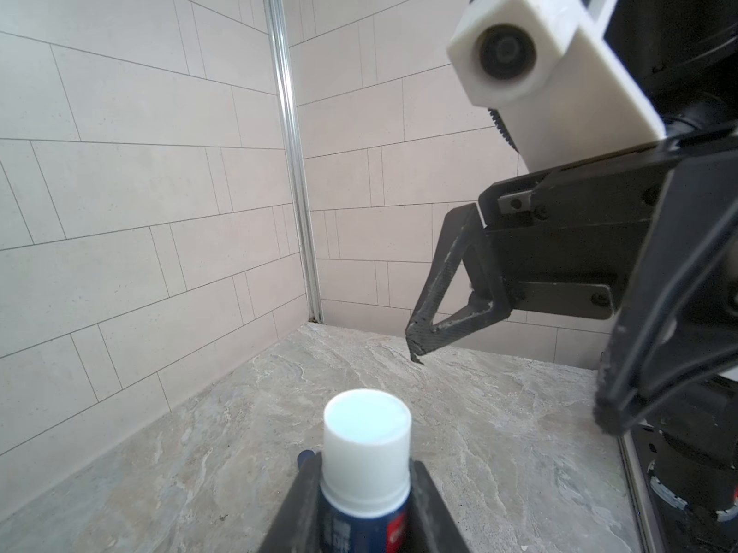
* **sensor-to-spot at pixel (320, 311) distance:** 0.976 metres
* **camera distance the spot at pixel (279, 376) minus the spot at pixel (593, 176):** 0.532 metres
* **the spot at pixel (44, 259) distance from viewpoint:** 0.445 metres
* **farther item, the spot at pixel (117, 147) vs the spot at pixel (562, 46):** the spot at pixel (117, 147)
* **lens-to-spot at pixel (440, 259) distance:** 0.165 metres
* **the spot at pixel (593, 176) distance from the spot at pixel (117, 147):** 0.674 metres
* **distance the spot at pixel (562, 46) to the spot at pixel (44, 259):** 0.647 metres
